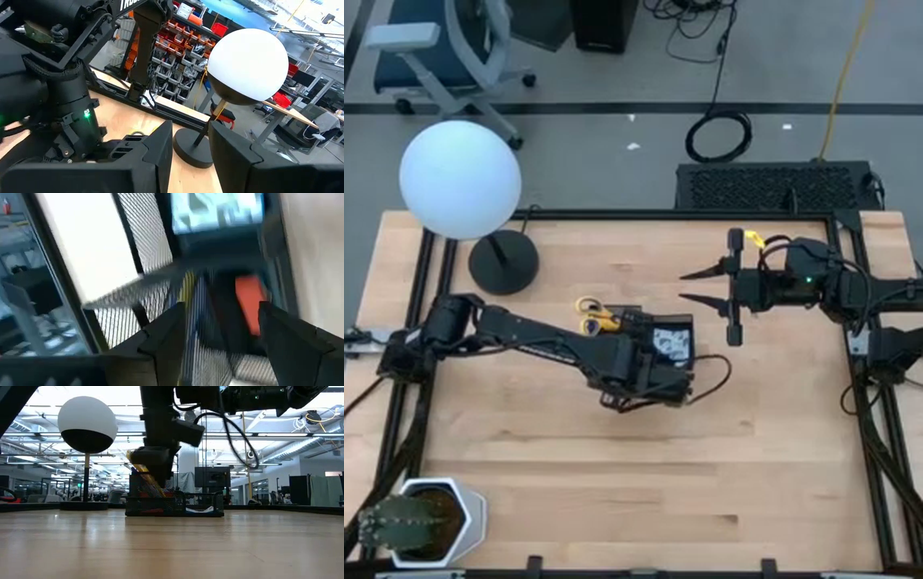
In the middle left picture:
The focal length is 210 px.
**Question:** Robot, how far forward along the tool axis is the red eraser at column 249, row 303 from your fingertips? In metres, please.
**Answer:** 0.054

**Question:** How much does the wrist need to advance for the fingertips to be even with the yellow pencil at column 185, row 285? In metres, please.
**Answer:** 0.041

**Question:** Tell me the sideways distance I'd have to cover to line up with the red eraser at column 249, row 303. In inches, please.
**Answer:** right by 1.1

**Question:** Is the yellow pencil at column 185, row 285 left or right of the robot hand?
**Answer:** left

